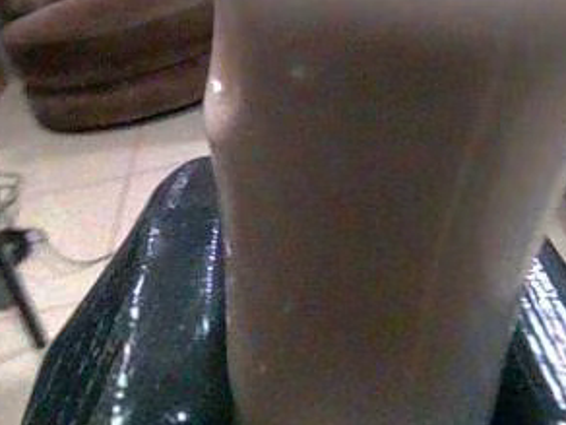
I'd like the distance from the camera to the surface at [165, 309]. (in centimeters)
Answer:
6.2 centimeters
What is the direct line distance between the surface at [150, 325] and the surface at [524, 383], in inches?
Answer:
1.1 inches
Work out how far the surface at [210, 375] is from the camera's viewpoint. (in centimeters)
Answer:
5.9 centimeters
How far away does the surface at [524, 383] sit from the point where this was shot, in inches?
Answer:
2.4 inches
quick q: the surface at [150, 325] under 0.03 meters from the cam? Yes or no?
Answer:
no
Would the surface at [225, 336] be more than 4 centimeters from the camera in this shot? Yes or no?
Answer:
yes
